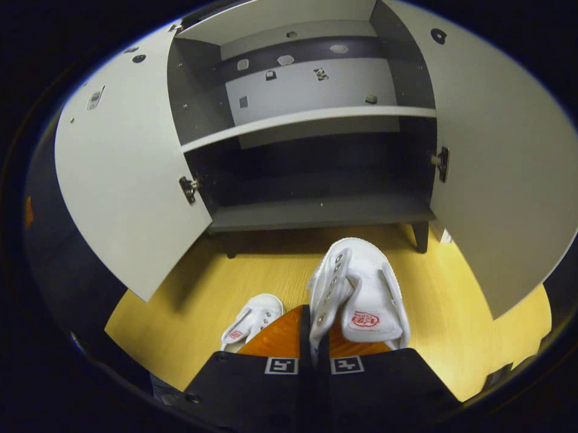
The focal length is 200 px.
[request] Which one's nearer, the shoe cabinet near (316, 210) or the point at (246, 121)?
[reply] The shoe cabinet near (316, 210)
[request] Which one's nearer, the wooden floor near (466, 300) or the point at (262, 142)?
[reply] The wooden floor near (466, 300)
[request] Which one's nearer, the point at (311, 264) or the point at (173, 182)?
[reply] The point at (173, 182)
[request] Which one's nearer, the point at (239, 289) or the point at (280, 348)?
[reply] The point at (280, 348)
[request] Estimate depth: the point at (273, 254). No need to be exact.
[reply] Roughly 47 cm
